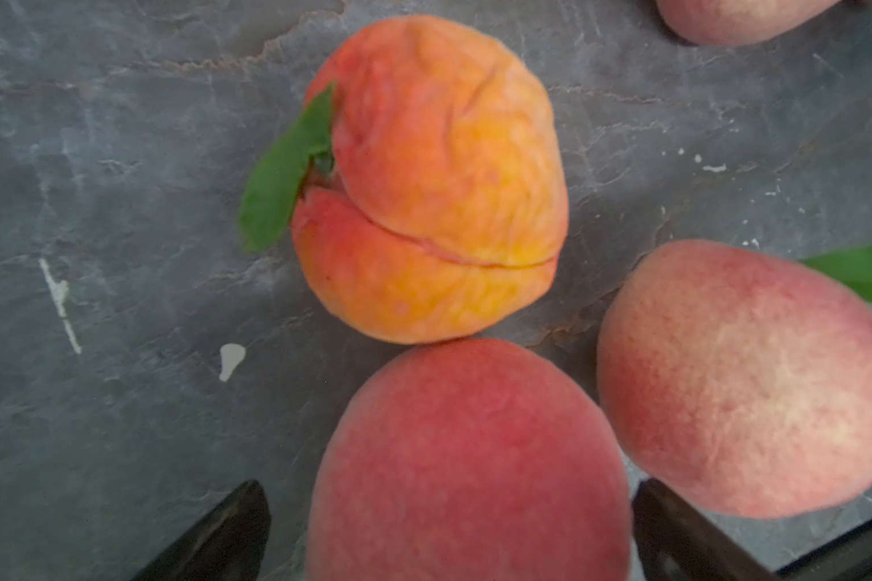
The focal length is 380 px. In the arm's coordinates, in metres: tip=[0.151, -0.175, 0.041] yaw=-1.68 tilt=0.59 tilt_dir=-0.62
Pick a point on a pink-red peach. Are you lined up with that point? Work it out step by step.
Pink-red peach: pixel (472, 507)
Going straight down, the gripper lands at: (448, 496)
Error right in the image: about -0.006 m, ignoring height (the point only appears right of the landing spot because of the viewpoint)
Error up in the image: about 0.014 m, ignoring height (the point only appears below the landing spot because of the viewpoint)
Image right, in the arm's axes = (cos(yaw), sin(yaw)) = (cos(-1.68), sin(-1.68)) = (-0.109, -0.994)
Image up, in the arm's axes = (-sin(yaw), cos(yaw)) = (0.994, -0.109)
Move = error right * image right + error up * image up = -0.006 * (-0.109, -0.994) + 0.014 * (0.994, -0.109) = (0.015, 0.004) m
Goal = tip + move = (0.151, -0.175) + (0.015, 0.004) = (0.166, -0.171) m
Length of the move = sqrt(0.015^2 + 0.004^2) = 0.016 m
Lined up (within 0.02 m)? 0.016 < 0.02, so yes
